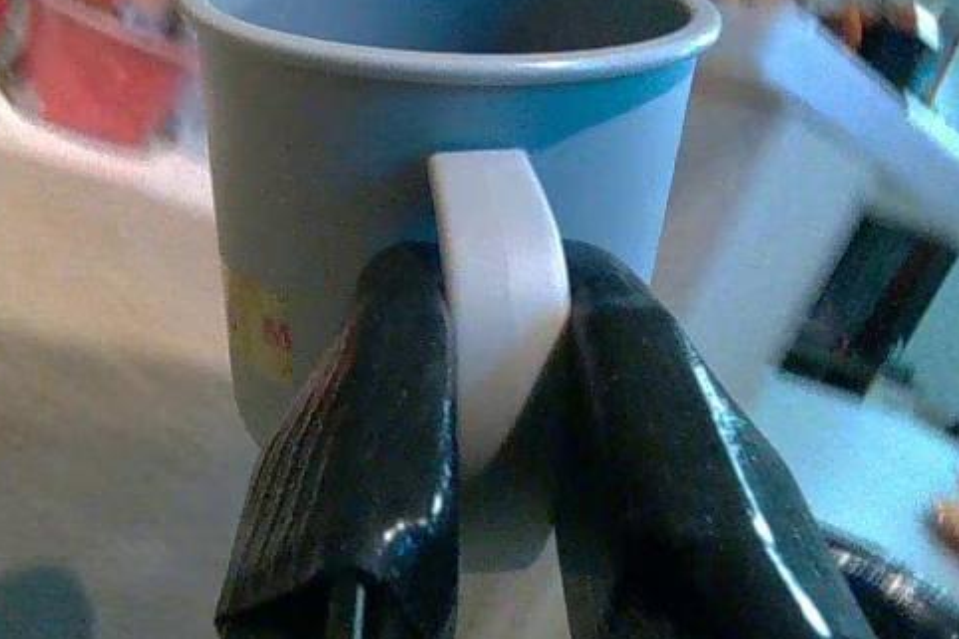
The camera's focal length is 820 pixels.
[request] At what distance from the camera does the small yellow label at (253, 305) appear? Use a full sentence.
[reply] The camera sees the small yellow label at (253, 305) at a depth of 12.7 cm.
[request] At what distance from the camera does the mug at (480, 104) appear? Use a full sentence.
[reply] The camera sees the mug at (480, 104) at a depth of 9.2 cm.
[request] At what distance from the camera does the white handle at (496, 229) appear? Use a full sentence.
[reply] The camera sees the white handle at (496, 229) at a depth of 7.8 cm.
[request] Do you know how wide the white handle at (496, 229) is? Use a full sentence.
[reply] The span of the white handle at (496, 229) from edge to edge is 1.1 cm.
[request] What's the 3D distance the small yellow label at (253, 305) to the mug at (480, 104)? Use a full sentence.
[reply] Taking depth into account, the small yellow label at (253, 305) and the mug at (480, 104) are 5.5 cm apart.
